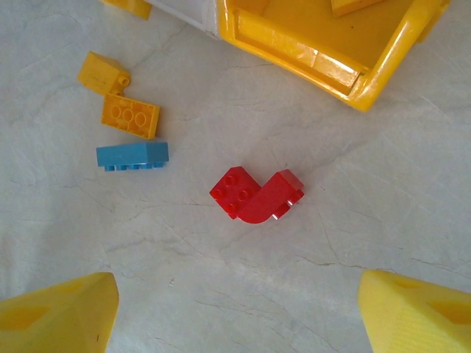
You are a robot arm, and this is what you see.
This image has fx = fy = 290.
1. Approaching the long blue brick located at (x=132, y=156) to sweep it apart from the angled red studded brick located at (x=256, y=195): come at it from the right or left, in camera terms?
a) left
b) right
b
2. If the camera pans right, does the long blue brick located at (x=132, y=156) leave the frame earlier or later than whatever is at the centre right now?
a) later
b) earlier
b
